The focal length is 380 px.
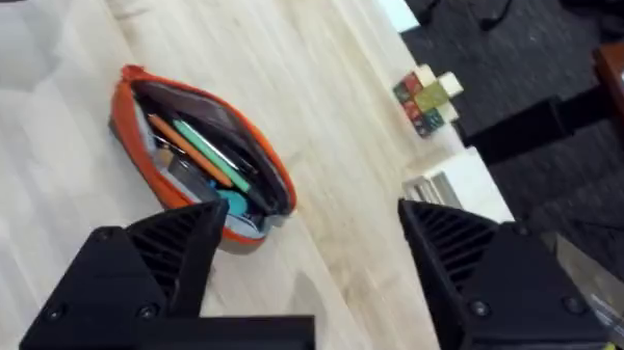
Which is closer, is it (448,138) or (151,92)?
(151,92)

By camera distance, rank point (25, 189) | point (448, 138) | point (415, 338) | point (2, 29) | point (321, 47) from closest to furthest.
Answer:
point (25, 189), point (2, 29), point (415, 338), point (321, 47), point (448, 138)

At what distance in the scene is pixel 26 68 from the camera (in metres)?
0.417

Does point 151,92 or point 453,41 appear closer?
point 151,92

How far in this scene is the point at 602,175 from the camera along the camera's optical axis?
2.224m

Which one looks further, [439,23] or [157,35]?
[439,23]

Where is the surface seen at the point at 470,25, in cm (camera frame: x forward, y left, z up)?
(219.9, -91.6, 86.7)

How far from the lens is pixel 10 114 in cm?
40.0

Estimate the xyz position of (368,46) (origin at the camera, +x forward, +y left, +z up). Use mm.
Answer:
(610, -91, 207)

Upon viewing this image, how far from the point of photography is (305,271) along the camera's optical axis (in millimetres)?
474

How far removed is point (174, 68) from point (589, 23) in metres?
3.200

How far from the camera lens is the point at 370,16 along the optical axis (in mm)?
630

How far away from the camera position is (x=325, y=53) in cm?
57.4

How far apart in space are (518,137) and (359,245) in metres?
1.188

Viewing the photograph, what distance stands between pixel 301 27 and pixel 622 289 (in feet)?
6.932

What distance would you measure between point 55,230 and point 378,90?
0.459 meters

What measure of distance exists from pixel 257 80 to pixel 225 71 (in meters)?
0.044

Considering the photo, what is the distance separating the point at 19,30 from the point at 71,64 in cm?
6.4

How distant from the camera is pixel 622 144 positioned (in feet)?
7.775

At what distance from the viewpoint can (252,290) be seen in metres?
0.445

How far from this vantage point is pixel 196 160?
0.415 metres

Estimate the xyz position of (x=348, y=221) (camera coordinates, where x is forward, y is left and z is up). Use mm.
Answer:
(515, -50, -63)

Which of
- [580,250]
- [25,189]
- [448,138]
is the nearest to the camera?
[25,189]
